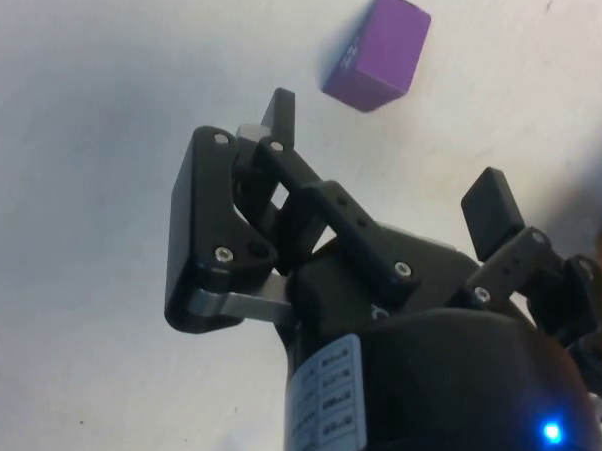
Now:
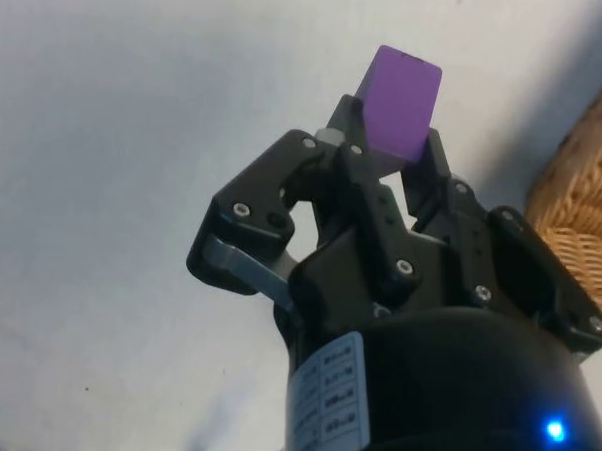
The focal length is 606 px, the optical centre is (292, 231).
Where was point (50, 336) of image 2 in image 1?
[41, 366]
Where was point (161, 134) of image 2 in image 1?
[177, 150]
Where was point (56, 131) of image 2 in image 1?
[52, 143]
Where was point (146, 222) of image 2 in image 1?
[155, 248]
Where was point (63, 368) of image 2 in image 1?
[55, 399]
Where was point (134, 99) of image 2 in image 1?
[147, 109]
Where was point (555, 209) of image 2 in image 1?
out of view
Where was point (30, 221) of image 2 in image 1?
[20, 243]
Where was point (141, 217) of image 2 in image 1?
[150, 242]
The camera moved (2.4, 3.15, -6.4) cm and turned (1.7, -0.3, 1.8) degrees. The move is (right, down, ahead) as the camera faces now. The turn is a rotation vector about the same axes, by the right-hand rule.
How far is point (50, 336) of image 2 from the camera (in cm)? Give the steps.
Same point in image 1: (41, 366)
Lens distortion: small
Without the rotation = (41, 366) rotated by (-1.7, 0.3, -1.8) degrees = (48, 393)
Disparity in y = 393 − 336 = 57 px
Pixels from centre = 393 − 231 = 162 px
Depth = (focal length × move down − pixels from centre × move ahead) / disparity = (606 × 3.15 − 162 × (-6.4)) / 57 = (1908.9 − (-1036.8)) / 57 = 2945.7 / 57 = 51.7 cm
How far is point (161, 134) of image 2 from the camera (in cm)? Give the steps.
Same point in image 1: (177, 150)
Lens distortion: small
Without the rotation = (177, 150) rotated by (-1.7, 0.3, -1.8) degrees = (178, 172)
Disparity in y = 172 − 134 = 38 px
Pixels from centre = 172 − 231 = -59 px
Depth = (focal length × move down − pixels from centre × move ahead) / disparity = (606 × 3.15 − (-59) × (-6.4)) / 38 = (1908.9 − 377.6) / 38 = 1531.3 / 38 = 40.3 cm
